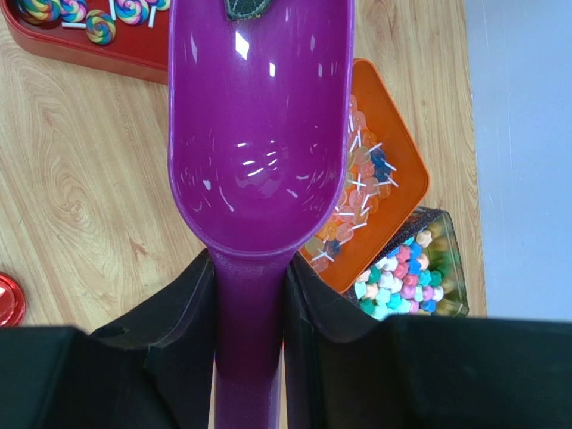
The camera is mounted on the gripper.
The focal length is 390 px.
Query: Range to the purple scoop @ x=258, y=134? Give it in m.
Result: 0.119 m
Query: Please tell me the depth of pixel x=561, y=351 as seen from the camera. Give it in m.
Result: 0.034 m
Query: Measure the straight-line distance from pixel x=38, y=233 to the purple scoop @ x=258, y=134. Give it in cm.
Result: 27.3 cm
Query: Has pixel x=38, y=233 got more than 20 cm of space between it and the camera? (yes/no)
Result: yes
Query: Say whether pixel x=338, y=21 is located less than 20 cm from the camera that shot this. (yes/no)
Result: yes
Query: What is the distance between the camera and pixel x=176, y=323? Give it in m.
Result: 0.077 m
